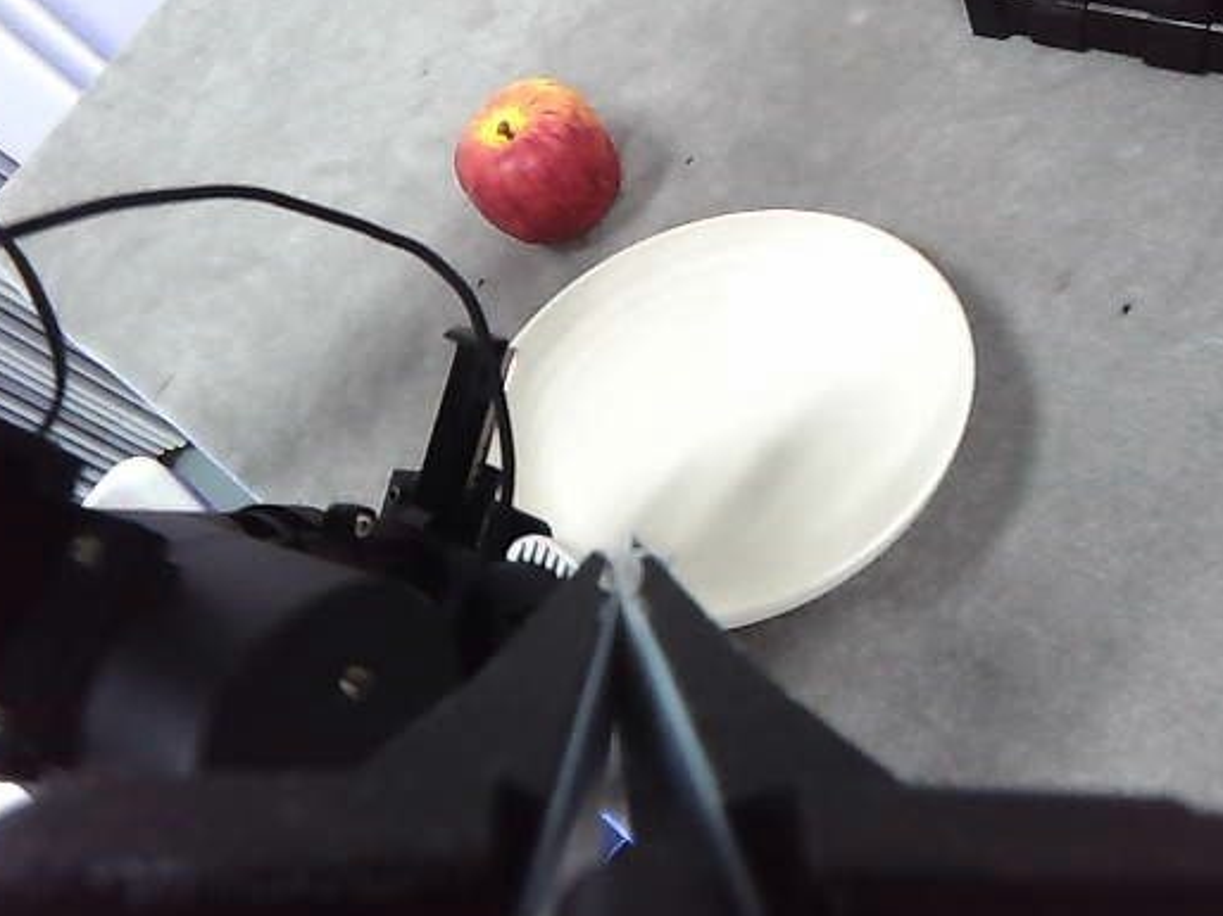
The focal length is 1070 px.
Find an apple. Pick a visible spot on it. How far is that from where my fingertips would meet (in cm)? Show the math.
Where the fingertips would meet: pixel (631, 574), depth ≈ 13.4 cm
Apple: pixel (538, 162), depth ≈ 48.5 cm
Forward = object depth − fingertip depth = 48.5 − 13.4 = 35.1 cm
Right of the fingertips ≈ -4.2 cm
Down from the fingertips ≈ -11.9 cm
Total distance = √(forward² + right² + down²) = √(35.1² + (-4.2)² + (-11.9)²) = 37.3 cm
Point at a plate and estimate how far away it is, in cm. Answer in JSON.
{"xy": [769, 396], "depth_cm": 44.0}
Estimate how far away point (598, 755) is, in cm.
10.6
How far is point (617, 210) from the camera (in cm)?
53.0
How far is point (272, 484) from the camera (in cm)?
54.5
